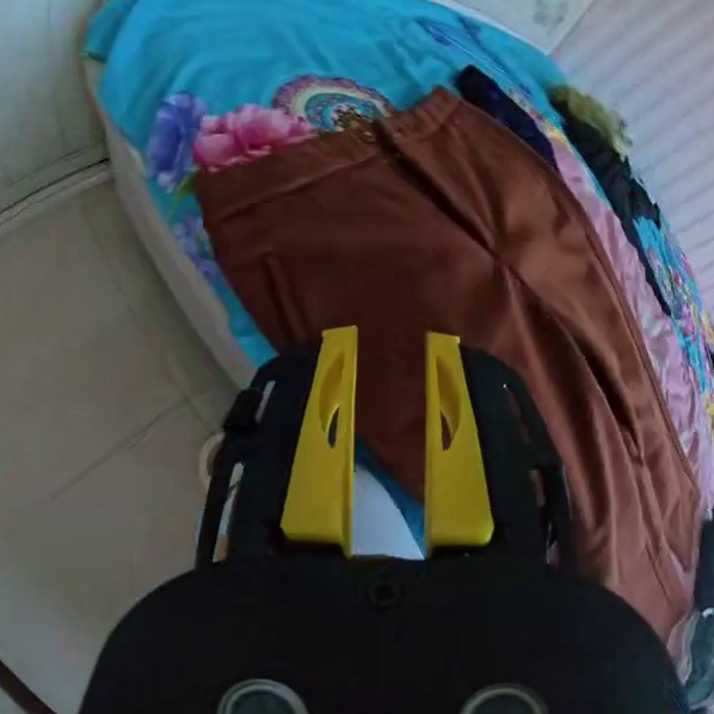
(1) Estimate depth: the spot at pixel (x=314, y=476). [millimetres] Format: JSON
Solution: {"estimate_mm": 74}
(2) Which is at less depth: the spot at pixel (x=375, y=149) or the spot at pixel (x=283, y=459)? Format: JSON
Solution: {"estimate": "spot at pixel (x=283, y=459)"}
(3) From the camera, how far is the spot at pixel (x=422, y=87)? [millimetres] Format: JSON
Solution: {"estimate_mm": 431}
